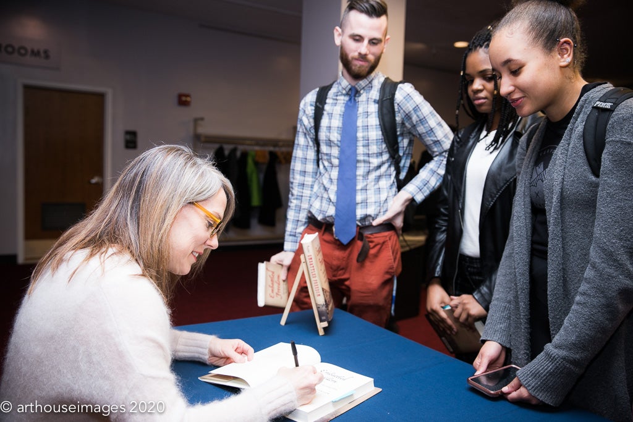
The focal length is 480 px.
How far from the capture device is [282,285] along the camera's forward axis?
1879 millimetres

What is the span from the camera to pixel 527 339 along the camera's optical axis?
1.29 metres

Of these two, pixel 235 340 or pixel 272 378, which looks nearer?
pixel 272 378

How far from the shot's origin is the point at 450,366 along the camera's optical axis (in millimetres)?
1268

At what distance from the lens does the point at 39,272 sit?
1.01m

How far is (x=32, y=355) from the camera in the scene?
2.96ft

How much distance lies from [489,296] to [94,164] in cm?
609

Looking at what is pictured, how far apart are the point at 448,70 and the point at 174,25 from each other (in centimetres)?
518

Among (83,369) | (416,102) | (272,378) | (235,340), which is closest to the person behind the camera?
(83,369)

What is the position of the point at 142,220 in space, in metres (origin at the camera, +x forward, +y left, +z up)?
(1.01, 0.37, -0.02)

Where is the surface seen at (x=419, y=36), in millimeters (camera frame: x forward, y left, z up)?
(6898, -1484, 2522)

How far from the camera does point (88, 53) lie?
619 centimetres

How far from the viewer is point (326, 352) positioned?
138 cm

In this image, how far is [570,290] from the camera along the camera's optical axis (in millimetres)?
1166

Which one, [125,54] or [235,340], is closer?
[235,340]

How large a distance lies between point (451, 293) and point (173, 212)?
3.98 ft

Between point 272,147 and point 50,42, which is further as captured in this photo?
point 272,147

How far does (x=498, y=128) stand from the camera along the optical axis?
67.4 inches

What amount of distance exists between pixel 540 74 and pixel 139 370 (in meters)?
1.10

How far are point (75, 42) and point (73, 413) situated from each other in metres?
6.33

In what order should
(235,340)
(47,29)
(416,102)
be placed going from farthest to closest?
1. (47,29)
2. (416,102)
3. (235,340)

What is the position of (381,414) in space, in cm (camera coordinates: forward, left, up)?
(102, -14, -43)

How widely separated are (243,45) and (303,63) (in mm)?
4382
